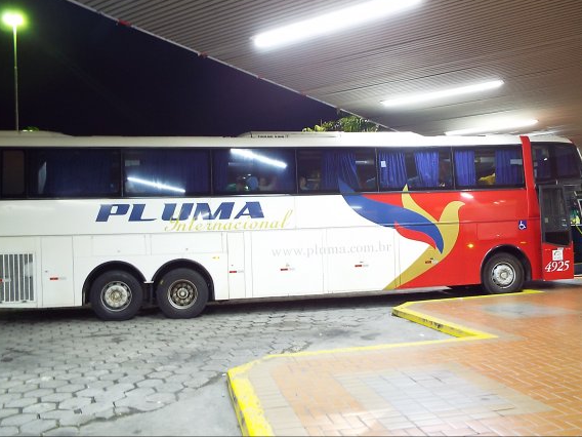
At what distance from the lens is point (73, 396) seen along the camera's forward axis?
16.4ft

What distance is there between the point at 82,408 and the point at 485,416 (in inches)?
147

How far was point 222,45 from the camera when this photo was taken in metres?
10.5

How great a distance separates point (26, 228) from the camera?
8696 millimetres

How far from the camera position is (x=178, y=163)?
9.40m

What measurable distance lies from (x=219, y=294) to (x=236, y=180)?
2.33 meters

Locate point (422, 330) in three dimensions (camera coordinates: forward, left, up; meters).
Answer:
(7.65, -2.11, -1.80)

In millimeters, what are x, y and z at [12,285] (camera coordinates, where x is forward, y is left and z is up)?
(8668, 5110, -1232)

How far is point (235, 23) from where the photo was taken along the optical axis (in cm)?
936

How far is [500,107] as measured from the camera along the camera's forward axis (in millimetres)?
16195

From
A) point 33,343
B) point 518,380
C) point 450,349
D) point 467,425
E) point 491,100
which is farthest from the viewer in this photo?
point 491,100

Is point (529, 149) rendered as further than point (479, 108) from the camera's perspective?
No

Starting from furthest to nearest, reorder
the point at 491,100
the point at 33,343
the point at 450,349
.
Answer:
the point at 491,100
the point at 33,343
the point at 450,349

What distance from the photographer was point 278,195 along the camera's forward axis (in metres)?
9.76

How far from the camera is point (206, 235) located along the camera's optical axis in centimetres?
945

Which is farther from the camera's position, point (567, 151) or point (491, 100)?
point (491, 100)

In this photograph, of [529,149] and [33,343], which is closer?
[33,343]

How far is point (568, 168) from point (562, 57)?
2.82 meters

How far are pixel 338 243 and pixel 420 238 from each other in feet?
6.07

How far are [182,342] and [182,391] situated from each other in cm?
232

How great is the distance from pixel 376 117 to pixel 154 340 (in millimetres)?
12691

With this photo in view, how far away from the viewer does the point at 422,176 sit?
1040 cm

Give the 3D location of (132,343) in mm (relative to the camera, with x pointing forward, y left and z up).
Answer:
(7356, 2458, -1932)
